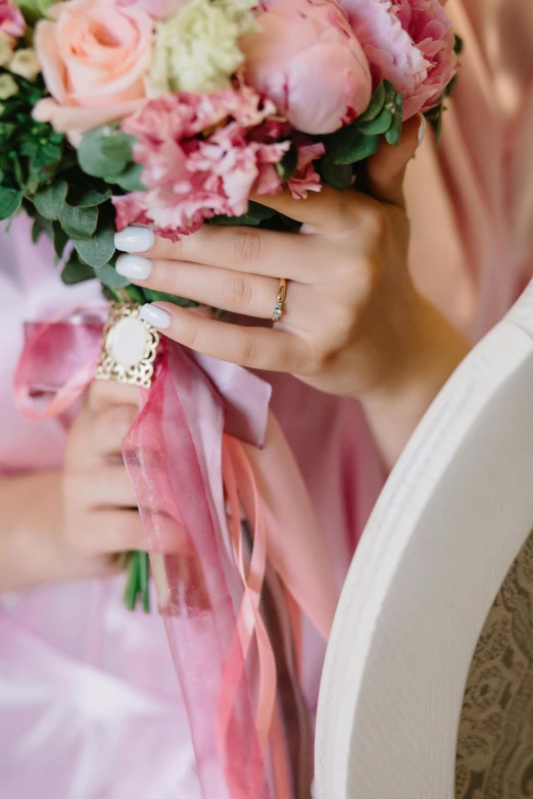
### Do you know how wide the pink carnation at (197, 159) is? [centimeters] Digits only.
7.2

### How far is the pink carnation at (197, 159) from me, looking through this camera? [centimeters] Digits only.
39.4

